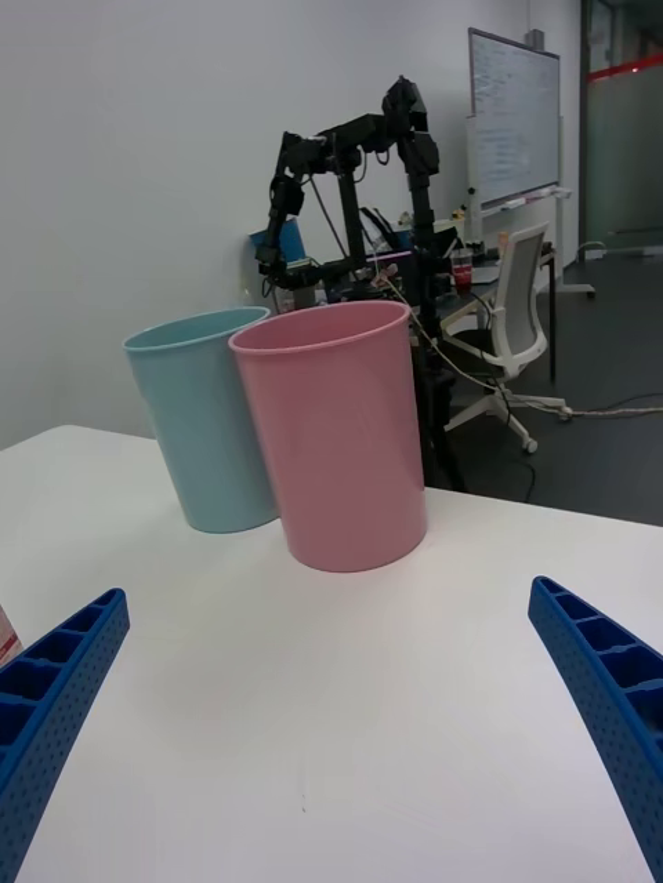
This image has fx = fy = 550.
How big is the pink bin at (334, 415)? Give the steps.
Actual span ≈ 26.4 cm
Opposite edges: (316, 308), (346, 570)
Span in the image = √((346 − 316)² + (570 − 308)²) = 264 px
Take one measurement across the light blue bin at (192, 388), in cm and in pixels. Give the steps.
Actual span ≈ 26.6 cm
Opposite edges: (194, 317), (231, 531)
Span in the image = √((231 − 194)² + (531 − 317)²) = 217 px
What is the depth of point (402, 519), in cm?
50.6
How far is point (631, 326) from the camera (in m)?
3.73
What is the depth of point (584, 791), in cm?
29.8
